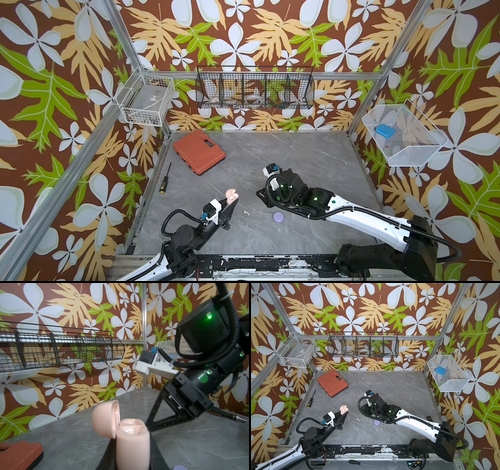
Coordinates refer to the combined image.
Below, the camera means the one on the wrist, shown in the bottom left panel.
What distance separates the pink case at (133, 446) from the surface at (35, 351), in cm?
62.9

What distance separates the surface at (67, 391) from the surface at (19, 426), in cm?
23.5

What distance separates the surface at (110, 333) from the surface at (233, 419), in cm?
81.8

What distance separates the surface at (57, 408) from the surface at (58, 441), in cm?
21.2

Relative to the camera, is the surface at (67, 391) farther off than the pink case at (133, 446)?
Yes.

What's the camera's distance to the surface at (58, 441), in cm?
44.1

